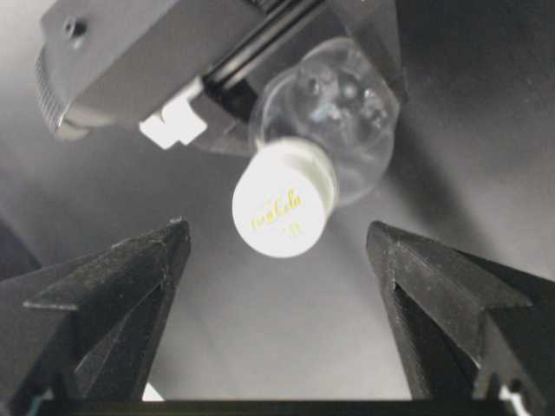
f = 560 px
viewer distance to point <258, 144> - 235 mm
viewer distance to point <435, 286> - 113 mm
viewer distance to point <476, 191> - 340 mm
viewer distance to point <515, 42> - 304 mm
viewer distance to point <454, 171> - 338 mm
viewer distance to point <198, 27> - 159 mm
